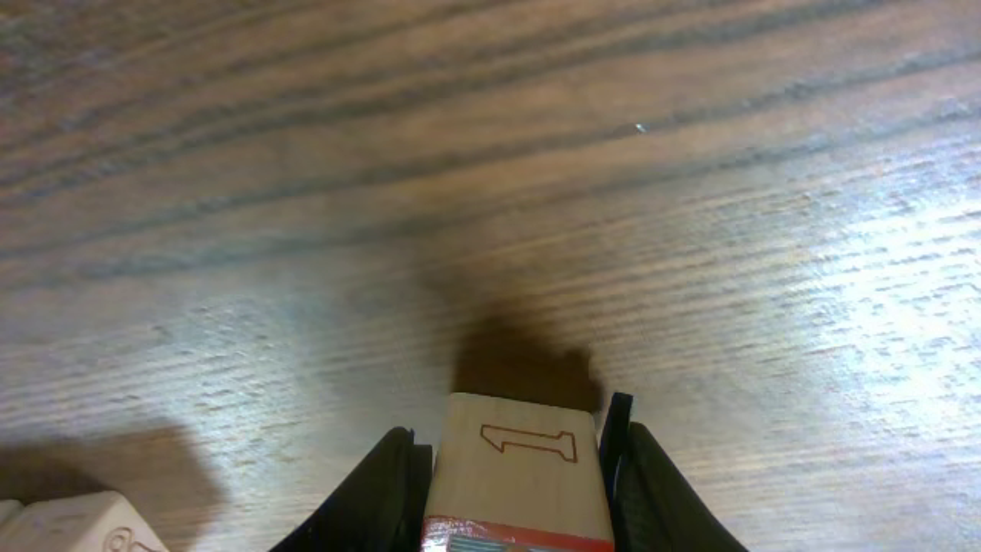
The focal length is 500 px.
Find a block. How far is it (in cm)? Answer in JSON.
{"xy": [515, 491], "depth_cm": 8.0}
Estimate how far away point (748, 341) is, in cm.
9.3
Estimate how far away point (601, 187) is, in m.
0.083
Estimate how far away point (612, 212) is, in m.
0.085
